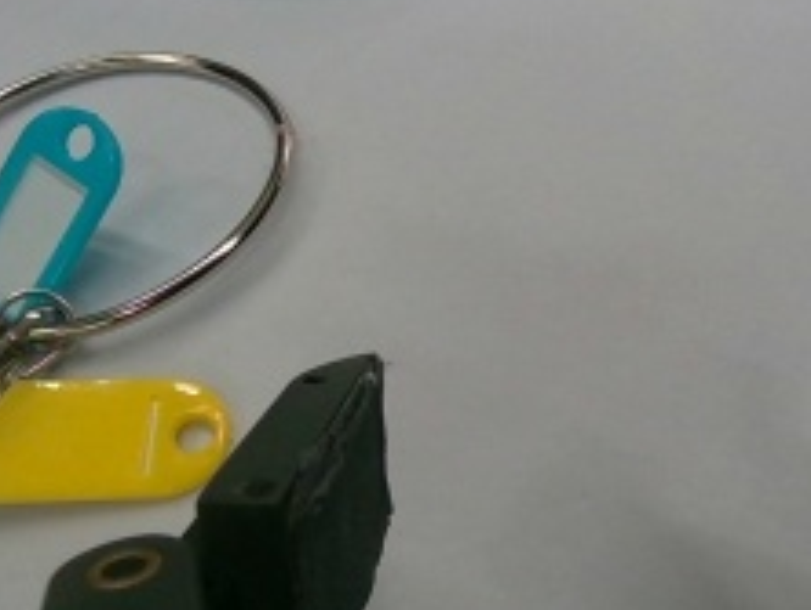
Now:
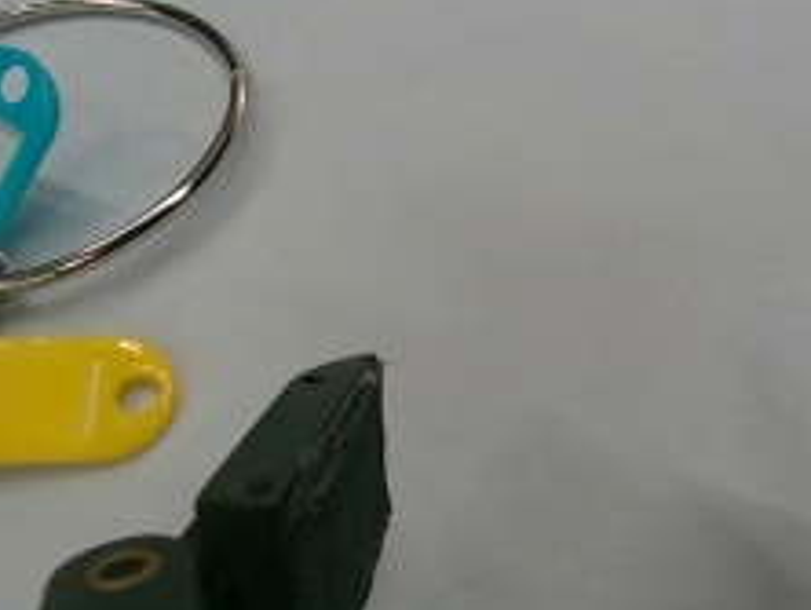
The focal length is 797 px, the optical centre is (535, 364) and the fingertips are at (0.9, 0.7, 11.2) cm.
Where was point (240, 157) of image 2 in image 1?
[286, 207]
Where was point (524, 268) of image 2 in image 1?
[548, 307]
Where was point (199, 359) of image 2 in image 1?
[249, 400]
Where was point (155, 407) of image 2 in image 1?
[209, 446]
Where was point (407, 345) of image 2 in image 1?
[429, 375]
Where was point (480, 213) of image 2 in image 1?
[510, 257]
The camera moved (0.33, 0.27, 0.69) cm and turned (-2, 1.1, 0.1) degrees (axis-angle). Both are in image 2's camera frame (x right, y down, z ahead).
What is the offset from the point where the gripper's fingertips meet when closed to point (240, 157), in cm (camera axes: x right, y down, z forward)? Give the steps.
Same point in image 1: (286, 207)
Lens distortion: small
Corrected for the turn = (286, 207) rotated by (2, -1.1, -0.1) degrees = (267, 177)
Disparity in x = 267 - 240 = 27 px
Pixels from centre = 267 - 535 = -268 px
Depth = (focal length * move right - pixels from centre * move ahead) / disparity = (797 * 0.33 - (-268) * 0.69) / 27 = (263.01 - (-184.92)) / 27 = 447.93 / 27 = 16.6 cm
Right of the camera = (x - centre x) * depth / focal length = (240 - 535) * 16.6 / 797 = -6.1 cm
Down from the camera = (y - centre y) * depth / focal length = (157 - 364) * 16.6 / 797 = -4.3 cm
From the fingertips = (right, down, depth) - fingertips = (-6.1, -4.3, 16.6) - (0.9, 0.7, 11.2) = (-7.0, -5.0, 5.4) cm
Between the fingers? no
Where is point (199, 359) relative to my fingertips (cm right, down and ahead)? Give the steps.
Same point in image 1: (249, 400)
Lens distortion: small
Corrected for the turn = (249, 400) rotated by (2, -1.1, -0.1) degrees = (232, 373)
Disparity in x = 232 - 199 = 33 px
Pixels from centre = 232 - 535 = -303 px
Depth = (focal length * move right - pixels from centre * move ahead) / disparity = (797 * 0.33 - (-303) * 0.69) / 33 = (263.01 - (-209.07)) / 33 = 472.08 / 33 = 14.3 cm
Right of the camera = (x - centre x) * depth / focal length = (199 - 535) * 14.3 / 797 = -6.0 cm
Down from the camera = (y - centre y) * depth / focal length = (359 - 364) * 14.3 / 797 = -0.1 cm
From the fingertips = (right, down, depth) - fingertips = (-6.0, -0.1, 14.3) - (0.9, 0.7, 11.2) = (-6.9, -0.8, 3.1) cm
Between the fingers? no
